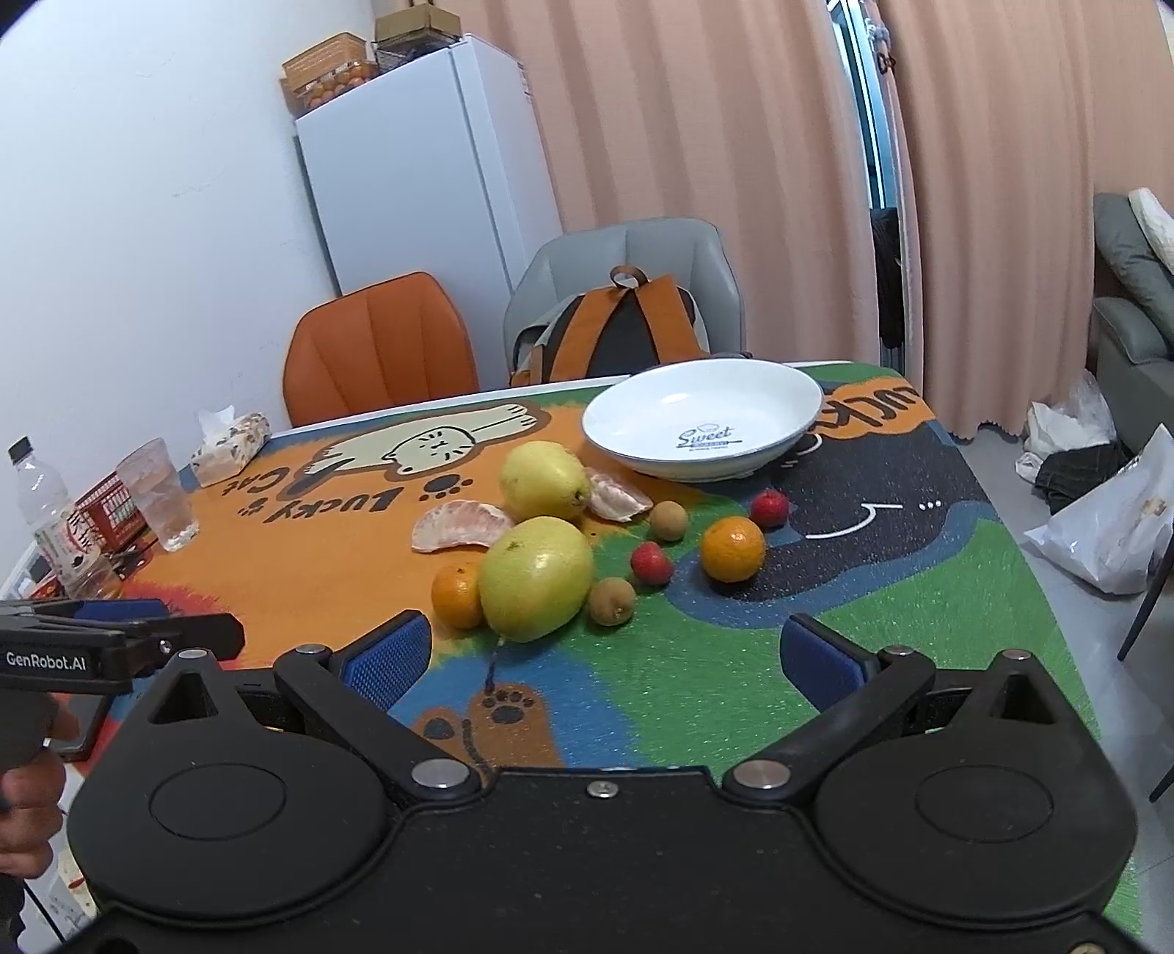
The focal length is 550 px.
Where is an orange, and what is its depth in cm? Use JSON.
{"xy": [731, 544], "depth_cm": 30.0}
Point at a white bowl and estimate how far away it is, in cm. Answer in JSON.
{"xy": [715, 419], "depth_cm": 49.3}
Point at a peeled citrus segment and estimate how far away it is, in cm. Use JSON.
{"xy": [458, 521], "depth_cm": 40.9}
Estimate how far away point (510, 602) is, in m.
0.28
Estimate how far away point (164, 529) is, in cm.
50.3
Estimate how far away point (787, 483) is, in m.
0.40
